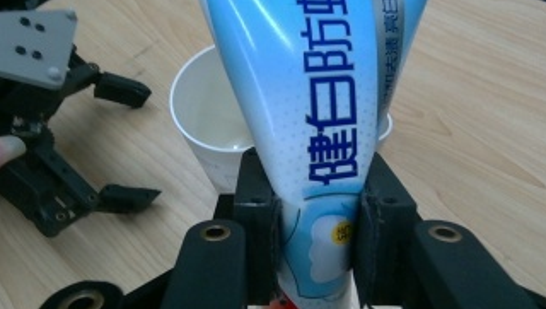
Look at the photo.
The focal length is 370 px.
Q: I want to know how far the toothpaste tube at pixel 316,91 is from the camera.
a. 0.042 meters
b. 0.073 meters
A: b
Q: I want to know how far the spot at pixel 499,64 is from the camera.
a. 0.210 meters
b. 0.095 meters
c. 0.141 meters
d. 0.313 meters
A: d
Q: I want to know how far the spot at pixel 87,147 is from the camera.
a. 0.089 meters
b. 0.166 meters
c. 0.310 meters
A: c
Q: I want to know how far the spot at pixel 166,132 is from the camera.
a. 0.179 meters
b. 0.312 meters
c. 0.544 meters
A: b
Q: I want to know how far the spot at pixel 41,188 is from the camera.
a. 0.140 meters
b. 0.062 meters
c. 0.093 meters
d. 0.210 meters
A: d
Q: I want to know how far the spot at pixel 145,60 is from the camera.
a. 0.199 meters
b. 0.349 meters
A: b
